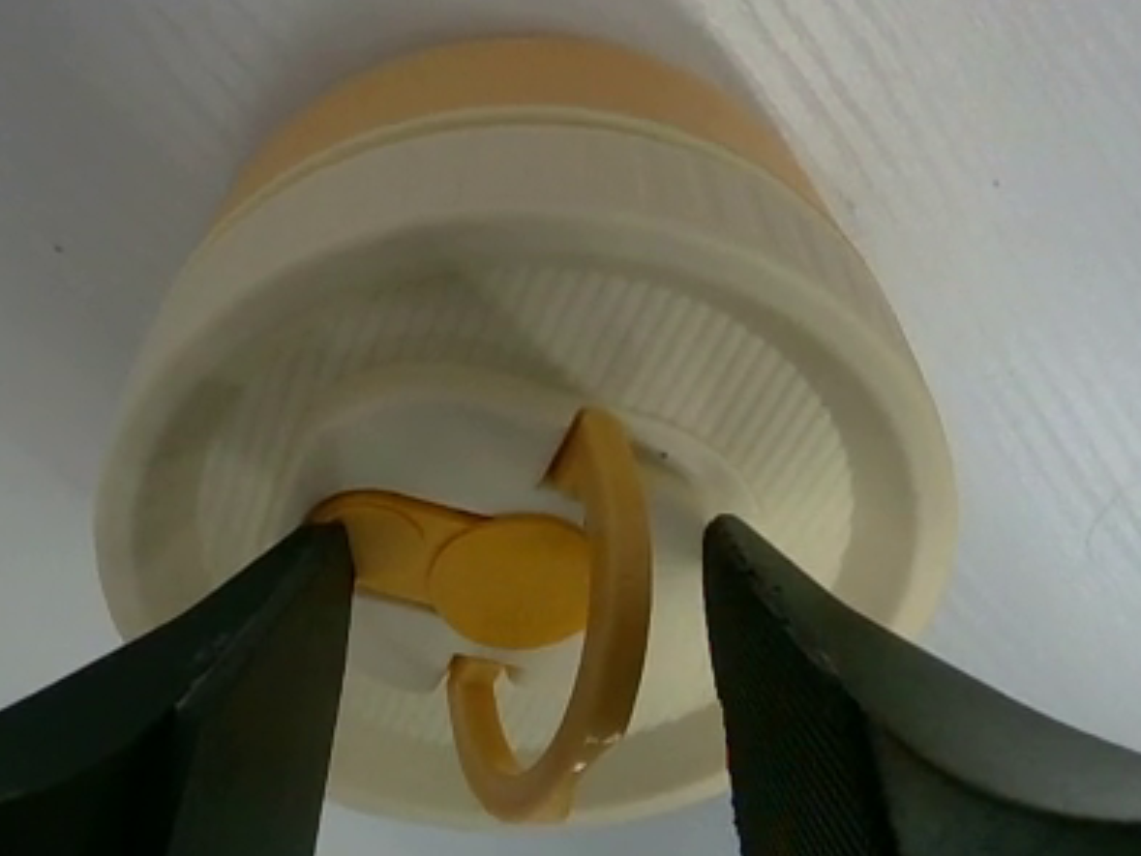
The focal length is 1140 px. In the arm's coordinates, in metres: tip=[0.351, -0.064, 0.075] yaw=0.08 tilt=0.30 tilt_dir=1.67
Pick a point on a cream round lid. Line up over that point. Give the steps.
Cream round lid: at (509, 236)
Spot straight below the gripper: (515, 534)
Offset right in the image ≈ 0.000 m
Offset up in the image ≈ 0.042 m
Image right, in the arm's axes = (cos(yaw), sin(yaw)) = (cos(0.08), sin(0.08)) = (0.997, 0.080)
Image up, in the arm's axes = (-sin(yaw), cos(yaw)) = (-0.080, 0.997)
Move = offset right · image right + offset up · image up = 0.000 · (0.997, 0.080) + 0.042 · (-0.080, 0.997) = (-0.003, 0.042) m
Target = tip + move = (0.351, -0.064) + (-0.003, 0.042) = (0.348, -0.022) m
Distance to move = √((-0.003)² + 0.042²) = 0.042 m
Lined up already (within 0.02 m)? 0.042 ≥ 0.02, so no
